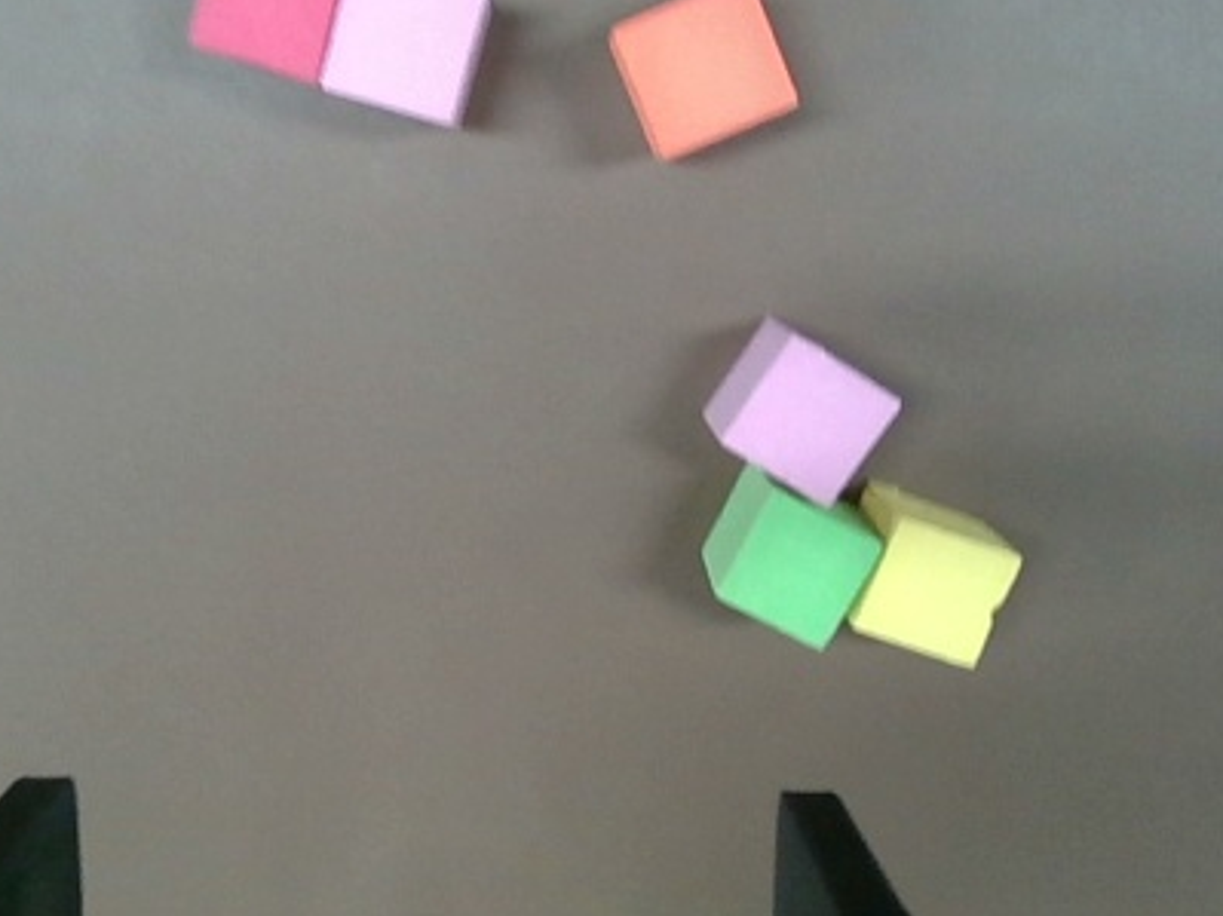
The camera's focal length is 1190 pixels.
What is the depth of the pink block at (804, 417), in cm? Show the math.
True size ≈ 7.3 cm
Endpoints: (732, 371), (866, 457)
Size in the image = √((866 - 732)² + (457 - 371)²) = 159 px
Distance = focal length · true size / size in the image = 1190 · 7.3 / 159 = 54.6 cm
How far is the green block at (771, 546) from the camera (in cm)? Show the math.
True size ≈ 7.6 cm
Endpoints: (717, 519), (859, 590)
Size in the image = √((859 - 717)² + (590 - 519)²) = 159 px
Distance = focal length · true size / size in the image = 1190 · 7.6 / 159 = 56.9 cm
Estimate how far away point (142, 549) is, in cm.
63.0
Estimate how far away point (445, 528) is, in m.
0.622
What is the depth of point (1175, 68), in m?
0.560
